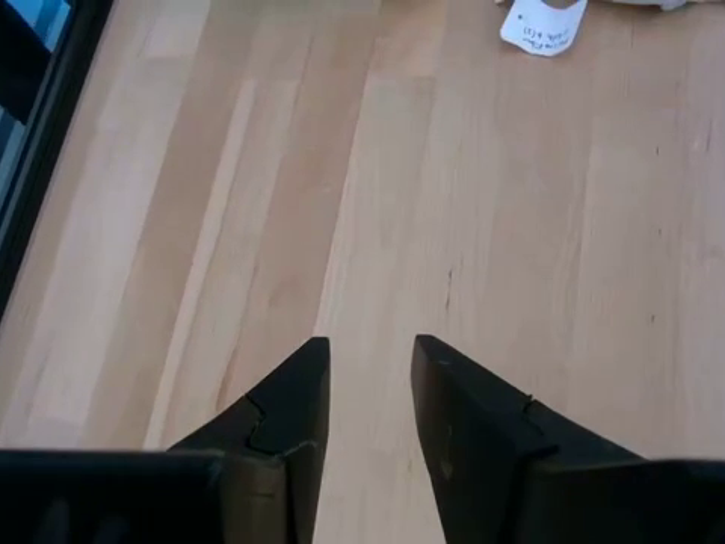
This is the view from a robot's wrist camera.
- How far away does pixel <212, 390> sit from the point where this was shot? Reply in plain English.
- The depth is 29.9 centimetres.
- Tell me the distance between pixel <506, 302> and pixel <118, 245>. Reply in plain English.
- It's about 27.0 centimetres.
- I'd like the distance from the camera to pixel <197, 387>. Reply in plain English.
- It's roughly 30.2 centimetres from the lens.
